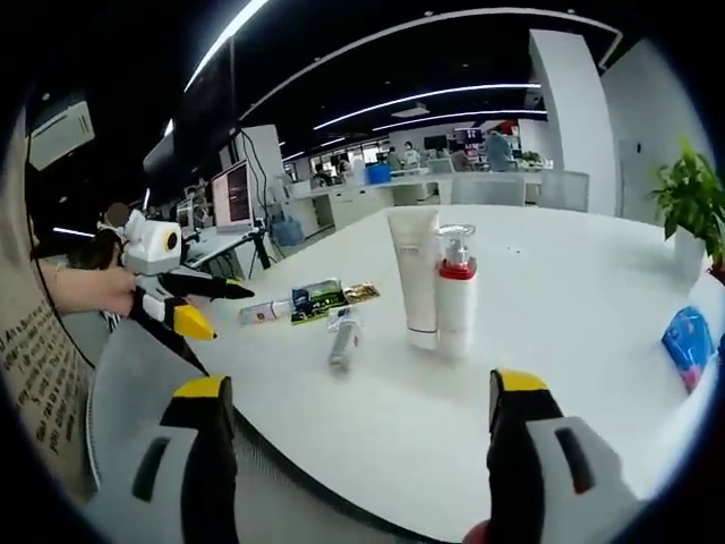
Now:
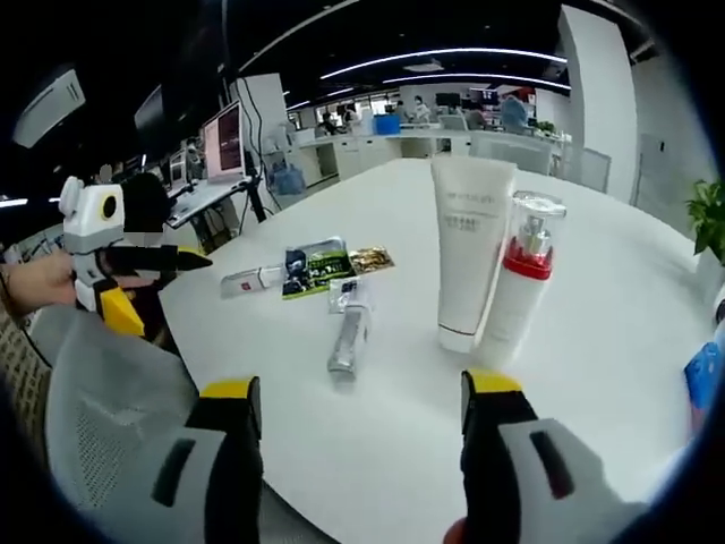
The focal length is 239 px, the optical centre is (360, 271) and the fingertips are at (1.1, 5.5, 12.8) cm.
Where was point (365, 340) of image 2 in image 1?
[356, 345]
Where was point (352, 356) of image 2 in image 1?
[344, 354]
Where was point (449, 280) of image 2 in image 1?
[408, 293]
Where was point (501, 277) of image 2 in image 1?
[440, 284]
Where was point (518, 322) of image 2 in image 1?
[459, 314]
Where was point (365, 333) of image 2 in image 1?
[355, 340]
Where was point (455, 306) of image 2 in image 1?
[417, 312]
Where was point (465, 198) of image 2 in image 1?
[410, 235]
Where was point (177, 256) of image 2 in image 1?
[225, 286]
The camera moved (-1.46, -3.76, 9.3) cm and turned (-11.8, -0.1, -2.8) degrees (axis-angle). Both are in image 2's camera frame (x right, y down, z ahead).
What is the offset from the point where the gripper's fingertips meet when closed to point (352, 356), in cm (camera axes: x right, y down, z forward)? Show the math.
Same point in image 1: (344, 354)
Lens distortion: small
With the camera's turn undone = (344, 354) rotated by (11.8, 0.1, 2.8) degrees = (342, 301)
Parallax in y = 301 - 356 = -55 px
Pixels from centre = 301 - 271 = 30 px
Depth = (focal length * move down - pixels from centre * move ahead) / parallax = (239 * (-3.76) - 30 * 9.3) / (-55) = (-898.64 - 279) / (-55) = -1177.64 / (-55) = 21.4 cm
Right of the camera ≈ -0.7 cm
Down from the camera ≈ 8.0 cm
Offset = (right, down, depth) - fingertips = (-0.7, 8.0, 21.4) - (1.1, 5.5, 12.8) = (-1.8, 2.5, 8.6) cm
Between the fingers? no
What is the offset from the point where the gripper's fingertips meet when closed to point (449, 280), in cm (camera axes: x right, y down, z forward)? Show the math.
Same point in image 1: (408, 293)
Lens distortion: too large to triangulate
Depth ≈ 18.6 cm
Right of the camera ≈ 7.2 cm
Down from the camera ≈ 0.7 cm
Offset = (right, down, depth) - fingertips = (7.2, 0.7, 18.6) - (1.1, 5.5, 12.8) = (6.1, -4.8, 5.8) cm
Between the fingers? no
